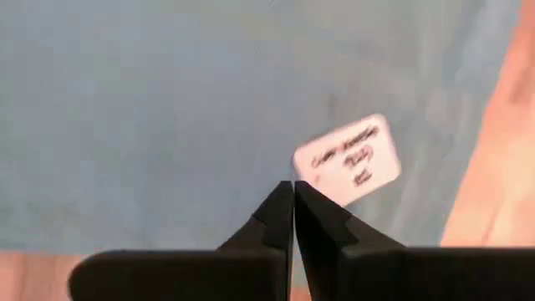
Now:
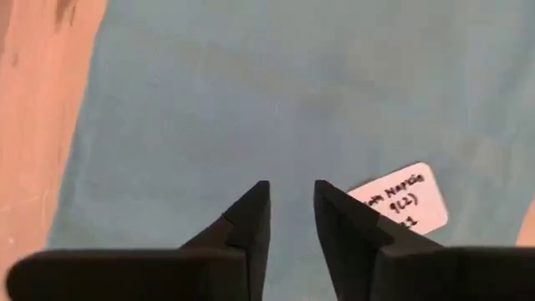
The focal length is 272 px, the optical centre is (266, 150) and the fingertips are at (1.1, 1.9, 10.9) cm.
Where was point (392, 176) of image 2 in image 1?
[350, 126]
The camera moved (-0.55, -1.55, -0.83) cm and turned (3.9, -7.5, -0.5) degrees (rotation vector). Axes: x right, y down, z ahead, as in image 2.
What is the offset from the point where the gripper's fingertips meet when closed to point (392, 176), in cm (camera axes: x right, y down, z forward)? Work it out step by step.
Same point in image 1: (350, 126)
Lens distortion: small
Corrected for the turn = (350, 126) rotated by (-3.9, 7.5, 0.5) degrees = (391, 145)
Parallax in y = 145 - 176 = -31 px
Pixels from centre = 145 - 150 = -5 px
Depth = (focal length * move down - pixels from centre * move ahead) / parallax = (272 * (-1.55) - (-5) * (-0.83)) / (-31) = (-421.6 - 4.15) / (-31) = -425.75 / (-31) = 13.7 cm
Right of the camera = (x - centre x) * depth / focal length = (392 - 266) * 13.7 / 272 = 6.3 cm
Down from the camera = (y - centre y) * depth / focal length = (176 - 150) * 13.7 / 272 = 1.3 cm
Offset = (right, down, depth) - fingertips = (6.3, 1.3, 13.7) - (1.1, 1.9, 10.9) = (5.2, -0.6, 2.8) cm
Between the fingers? no
